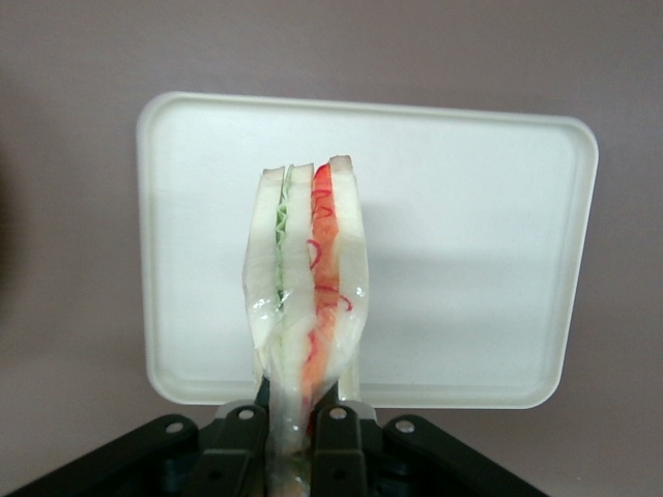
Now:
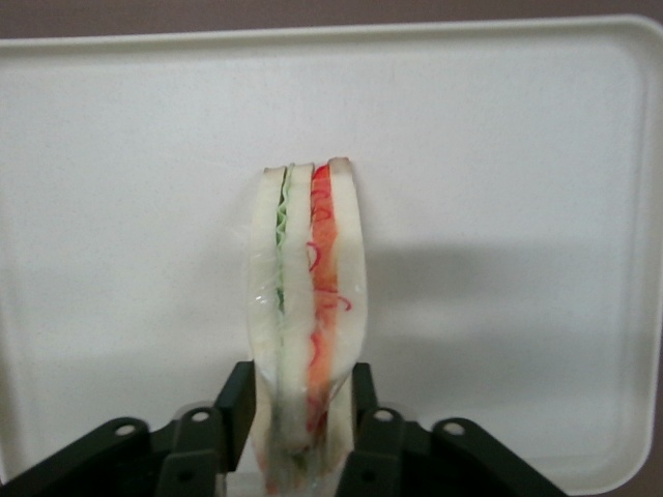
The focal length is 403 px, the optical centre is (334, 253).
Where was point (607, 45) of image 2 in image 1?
[557, 133]
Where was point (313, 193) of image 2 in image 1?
moved
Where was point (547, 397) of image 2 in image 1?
[501, 346]
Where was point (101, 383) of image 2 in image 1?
[219, 315]
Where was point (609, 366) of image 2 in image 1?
[541, 329]
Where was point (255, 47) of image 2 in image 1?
[346, 111]
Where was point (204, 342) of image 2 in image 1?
hidden
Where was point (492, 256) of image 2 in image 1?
[477, 254]
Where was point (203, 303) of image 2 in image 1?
hidden
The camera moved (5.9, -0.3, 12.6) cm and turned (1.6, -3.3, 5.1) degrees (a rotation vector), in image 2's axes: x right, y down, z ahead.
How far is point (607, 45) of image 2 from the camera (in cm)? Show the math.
Same point in image 1: (557, 133)
Lens distortion: small
With the camera's turn undone = (557, 133) rotated by (-1.6, 3.3, -5.1) degrees = (575, 121)
Shift in y = 121 - 45 = 76 px
Pixels from centre = 121 - 253 = -132 px
Depth = (focal length * move down - pixels from centre * move ahead) / shift = (403 * (-0.3) - (-132) * 12.6) / 76 = (-120.9 - (-1663.2)) / 76 = 1542.3 / 76 = 20.3 cm
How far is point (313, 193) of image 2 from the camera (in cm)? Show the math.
Same point in image 1: it moved, so can't triangulate
Depth ~ 17.7 cm
